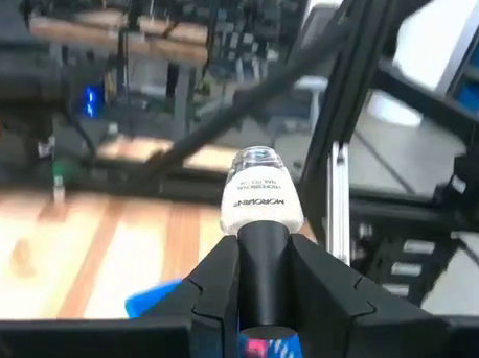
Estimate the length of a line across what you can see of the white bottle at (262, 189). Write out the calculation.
True size ≈ 2.5 cm
Endpoints: (224, 191), (295, 188)
Apparent size = √((295 - 224)² + (191 - 188)²) = 71 px
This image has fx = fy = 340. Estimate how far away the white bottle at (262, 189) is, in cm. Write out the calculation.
Depth = focal length × true size / apparent size = 340 × 2.5 / 71 = 12.0 cm
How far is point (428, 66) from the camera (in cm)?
373.1
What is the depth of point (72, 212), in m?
0.383
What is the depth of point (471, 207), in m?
0.478
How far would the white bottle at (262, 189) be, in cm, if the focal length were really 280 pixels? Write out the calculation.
Depth = focal length × true size / apparent size = 280 × 2.5 / 71 = 9.9 cm
